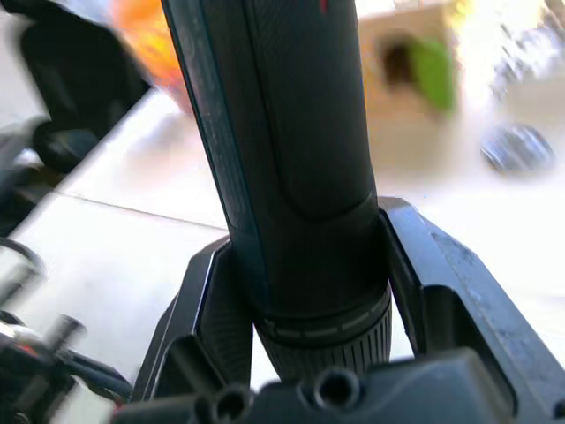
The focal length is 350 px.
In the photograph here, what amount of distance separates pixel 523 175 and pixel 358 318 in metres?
0.225

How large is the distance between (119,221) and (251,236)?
0.395 m

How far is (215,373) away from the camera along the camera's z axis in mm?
63

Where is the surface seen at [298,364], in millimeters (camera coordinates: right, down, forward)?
(4, 36, 81)

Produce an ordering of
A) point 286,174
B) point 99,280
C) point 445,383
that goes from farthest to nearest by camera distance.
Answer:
point 99,280
point 286,174
point 445,383

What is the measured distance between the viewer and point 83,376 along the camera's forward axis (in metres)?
0.222

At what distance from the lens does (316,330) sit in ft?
0.248

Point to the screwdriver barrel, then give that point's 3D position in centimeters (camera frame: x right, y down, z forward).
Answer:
(291, 132), at (0.2, -1.4, 6.2)

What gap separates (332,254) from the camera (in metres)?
0.071

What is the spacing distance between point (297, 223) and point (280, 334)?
0.093 ft

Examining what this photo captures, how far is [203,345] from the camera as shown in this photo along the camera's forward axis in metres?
0.061

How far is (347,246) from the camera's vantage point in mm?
71

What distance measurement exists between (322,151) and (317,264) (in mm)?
23

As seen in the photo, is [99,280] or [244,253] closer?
[244,253]

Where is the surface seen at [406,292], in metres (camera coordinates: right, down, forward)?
(0.023, 0.015, 0.063)

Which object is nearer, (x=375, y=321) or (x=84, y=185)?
(x=375, y=321)

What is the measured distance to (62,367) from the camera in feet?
0.716

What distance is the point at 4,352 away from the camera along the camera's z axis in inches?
8.18
